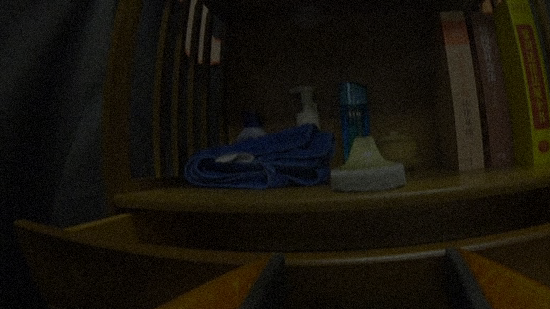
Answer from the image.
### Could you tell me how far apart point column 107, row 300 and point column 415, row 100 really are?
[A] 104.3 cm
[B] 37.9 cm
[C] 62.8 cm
[C]

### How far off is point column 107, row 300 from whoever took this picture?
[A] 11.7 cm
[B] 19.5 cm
[B]

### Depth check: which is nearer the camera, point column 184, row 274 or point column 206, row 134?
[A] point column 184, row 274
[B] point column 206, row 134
[A]

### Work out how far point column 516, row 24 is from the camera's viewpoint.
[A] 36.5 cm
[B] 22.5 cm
[A]

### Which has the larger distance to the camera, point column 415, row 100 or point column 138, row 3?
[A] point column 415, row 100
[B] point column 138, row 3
[A]

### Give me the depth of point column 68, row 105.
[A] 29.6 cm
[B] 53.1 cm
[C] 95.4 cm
[C]

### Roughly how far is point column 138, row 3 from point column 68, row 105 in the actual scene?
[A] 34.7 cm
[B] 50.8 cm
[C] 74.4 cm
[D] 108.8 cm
[C]

